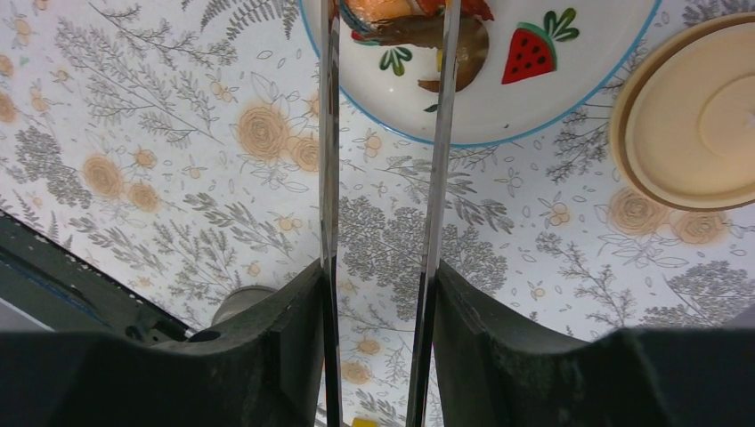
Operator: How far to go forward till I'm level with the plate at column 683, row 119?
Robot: 11.1 cm
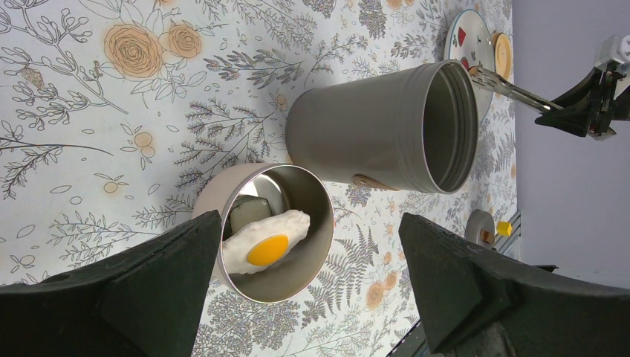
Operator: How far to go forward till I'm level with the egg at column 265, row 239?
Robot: 5.2 cm
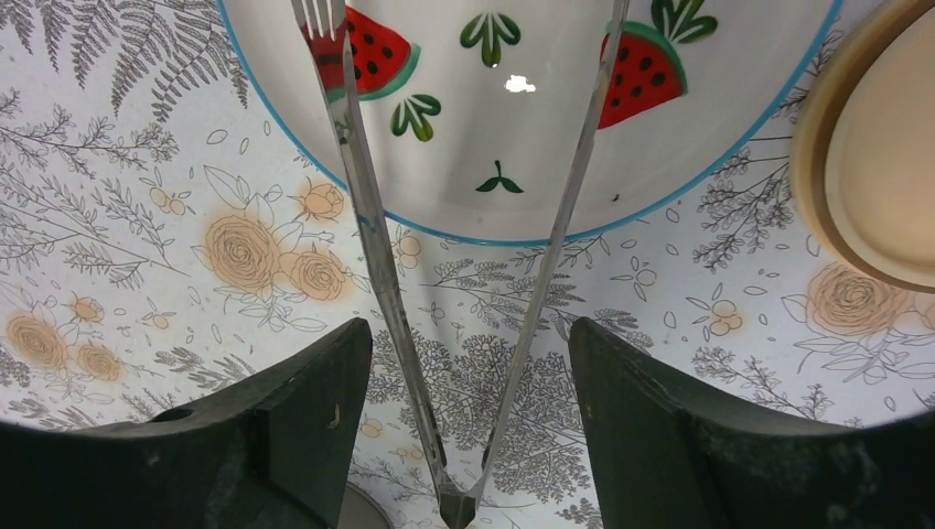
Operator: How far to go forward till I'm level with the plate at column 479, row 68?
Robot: 8.9 cm
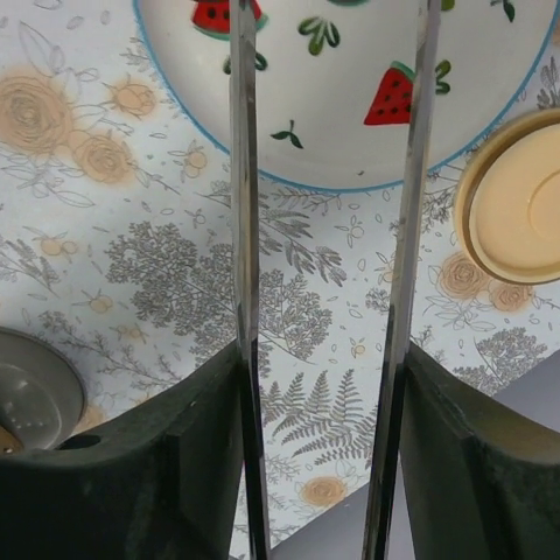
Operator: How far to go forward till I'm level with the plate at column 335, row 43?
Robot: 17.8 cm
